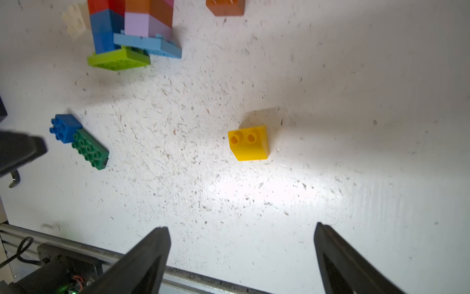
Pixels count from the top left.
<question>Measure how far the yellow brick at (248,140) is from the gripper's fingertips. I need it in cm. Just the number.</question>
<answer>7.6</answer>
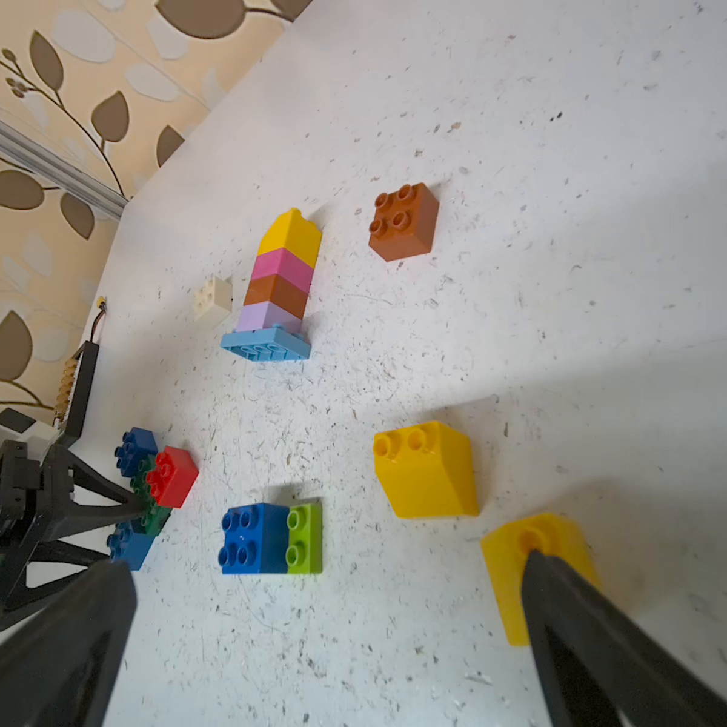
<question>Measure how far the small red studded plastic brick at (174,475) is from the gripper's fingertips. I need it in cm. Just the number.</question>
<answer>24.5</answer>
